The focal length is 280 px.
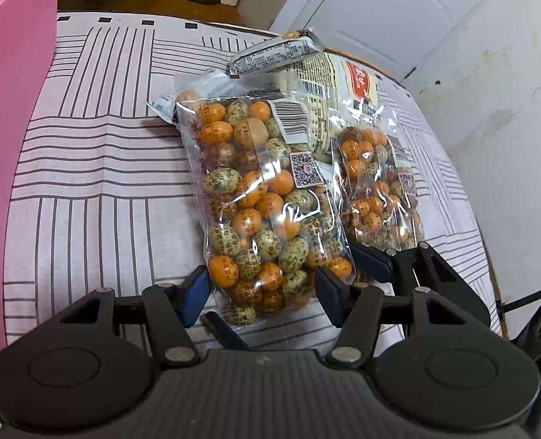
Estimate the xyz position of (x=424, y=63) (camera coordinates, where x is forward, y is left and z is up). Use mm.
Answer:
(1382, -967, 952)

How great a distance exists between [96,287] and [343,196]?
187 mm

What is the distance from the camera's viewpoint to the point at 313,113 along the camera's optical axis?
0.231 meters

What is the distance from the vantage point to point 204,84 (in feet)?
0.667

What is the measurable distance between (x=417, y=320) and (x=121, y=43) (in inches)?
12.72

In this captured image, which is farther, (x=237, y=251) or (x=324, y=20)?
(x=324, y=20)

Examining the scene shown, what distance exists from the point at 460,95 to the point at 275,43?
5.151 feet

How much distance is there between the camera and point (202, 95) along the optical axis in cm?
19.2

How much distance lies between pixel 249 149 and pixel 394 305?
11.6cm

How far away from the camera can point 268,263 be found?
153mm

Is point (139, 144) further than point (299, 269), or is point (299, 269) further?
point (139, 144)

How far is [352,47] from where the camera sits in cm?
122.1

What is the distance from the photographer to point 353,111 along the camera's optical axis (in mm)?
255

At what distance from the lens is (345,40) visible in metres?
1.175

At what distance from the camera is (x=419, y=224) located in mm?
236

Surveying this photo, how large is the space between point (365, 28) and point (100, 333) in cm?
152.0

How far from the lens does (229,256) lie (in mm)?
148

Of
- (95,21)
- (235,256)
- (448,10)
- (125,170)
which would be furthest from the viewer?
(448,10)

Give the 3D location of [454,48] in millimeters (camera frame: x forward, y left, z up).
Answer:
(1170, -1093, 975)

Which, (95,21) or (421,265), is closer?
(421,265)

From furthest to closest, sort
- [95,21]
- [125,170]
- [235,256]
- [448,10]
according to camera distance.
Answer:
[448,10]
[95,21]
[125,170]
[235,256]

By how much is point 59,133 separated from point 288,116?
0.544ft

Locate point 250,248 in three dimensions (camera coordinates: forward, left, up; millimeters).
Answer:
(151, 10, -16)
